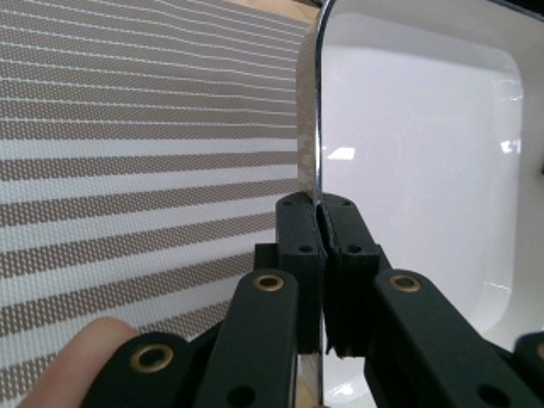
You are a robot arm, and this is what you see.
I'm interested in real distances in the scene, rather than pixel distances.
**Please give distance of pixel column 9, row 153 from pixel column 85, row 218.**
46 mm

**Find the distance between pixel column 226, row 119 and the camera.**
261 mm

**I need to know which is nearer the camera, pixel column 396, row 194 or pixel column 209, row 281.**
Pixel column 396, row 194

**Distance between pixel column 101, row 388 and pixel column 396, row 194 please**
140 mm

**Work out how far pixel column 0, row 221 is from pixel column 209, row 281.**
97 mm

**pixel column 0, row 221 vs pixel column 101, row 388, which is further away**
Pixel column 0, row 221

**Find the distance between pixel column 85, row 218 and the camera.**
180 mm

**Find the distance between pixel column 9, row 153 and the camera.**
176 mm

